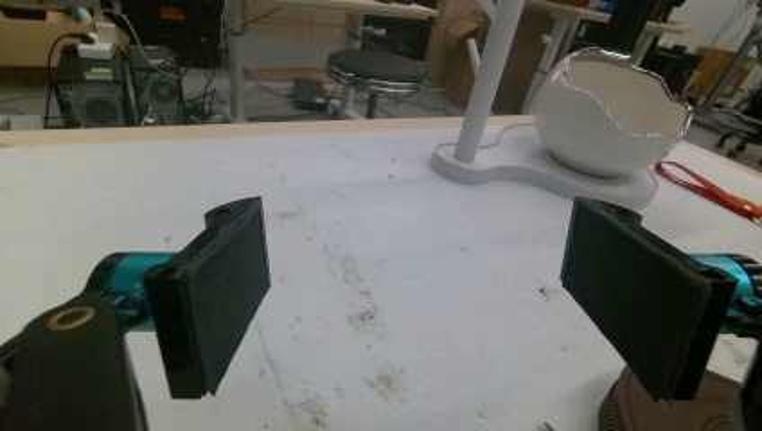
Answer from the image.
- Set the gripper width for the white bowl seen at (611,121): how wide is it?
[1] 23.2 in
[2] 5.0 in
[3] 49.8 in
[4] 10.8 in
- 2
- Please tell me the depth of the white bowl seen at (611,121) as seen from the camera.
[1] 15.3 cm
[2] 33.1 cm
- 2
